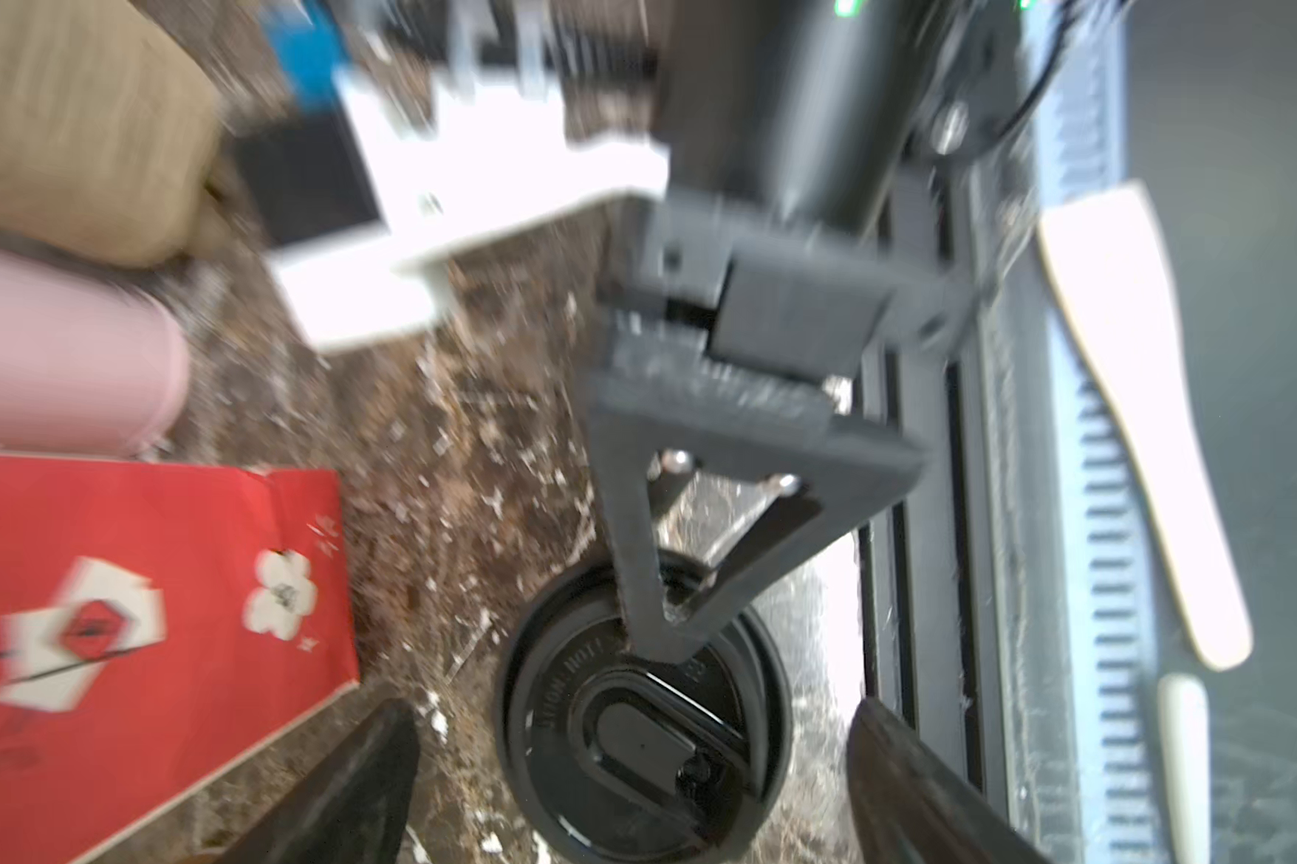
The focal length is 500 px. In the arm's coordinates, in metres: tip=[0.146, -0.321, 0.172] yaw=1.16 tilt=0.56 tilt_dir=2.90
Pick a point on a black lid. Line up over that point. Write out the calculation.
Black lid: pixel (645, 766)
Spot straight below the gripper: (645, 660)
Gap right in the image ≈ -0.001 m
Gap up in the image ≈ -0.028 m
Image right, in the arm's axes = (cos(yaw), sin(yaw)) = (cos(1.16), sin(1.16)) = (0.399, 0.917)
Image up, in the arm's axes = (-sin(yaw), cos(yaw)) = (-0.917, 0.399)
Move = gap right × image right + gap up × image up = -0.001 × (0.399, 0.917) + (-0.028) × (-0.917, 0.399) = (0.025, -0.012) m
Goal = tip + move = (0.146, -0.321) + (0.025, -0.012) = (0.171, -0.333) m
Distance to move = √(0.025² + (-0.012)²) = 0.028 m
Already lined up (within 0.02 m)? 0.028 ≥ 0.02, so no
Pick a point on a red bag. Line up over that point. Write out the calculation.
Red bag: pixel (121, 614)
Spot straight below the gripper: (645, 660)
Gap right in the image ≈ -0.165 m
Gap up in the image ≈ 0.006 m
Image right, in the arm's axes = (cos(yaw), sin(yaw)) = (cos(1.16), sin(1.16)) = (0.399, 0.917)
Image up, in the arm's axes = (-sin(yaw), cos(yaw)) = (-0.917, 0.399)
Move = gap right × image right + gap up × image up = -0.165 × (0.399, 0.917) + 0.006 × (-0.917, 0.399) = (-0.071, -0.149) m
Goal = tip + move = (0.146, -0.321) + (-0.071, -0.149) = (0.075, -0.470) m
Distance to move = √((-0.071)² + (-0.149)²) = 0.165 m
Already lined up (within 0.02 m)? 0.165 ≥ 0.02, so no
